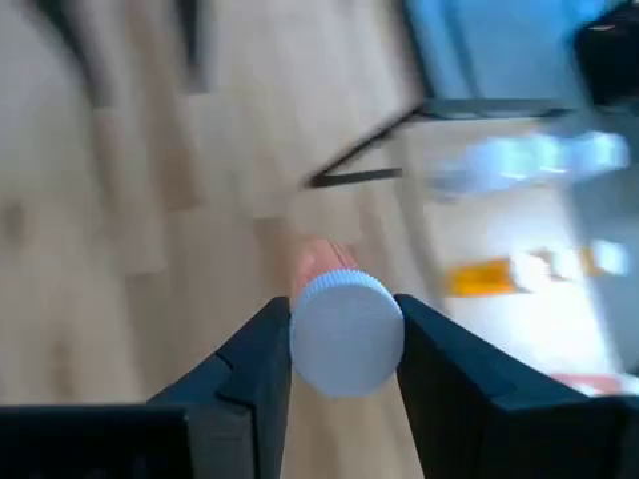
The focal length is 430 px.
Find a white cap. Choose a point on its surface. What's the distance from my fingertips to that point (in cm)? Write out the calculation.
Where the fingertips would meet: at (346, 313), depth: about 10.9 cm
White cap: at (345, 331), depth: about 9.0 cm
Forward = object depth - fingertip depth = 9.0 - 10.9 = -1.9 cm
Right of the fingertips: about -0.2 cm
Down from the fingertips: about 0.1 cm
Distance = sqrt(forward^2 + right^2 + down^2) = sqrt((-1.9)^2 + (-0.2)^2 + 0.1^2) = 1.9 cm
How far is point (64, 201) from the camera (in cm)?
34.2
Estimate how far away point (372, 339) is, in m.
0.09
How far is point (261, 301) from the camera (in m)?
0.40
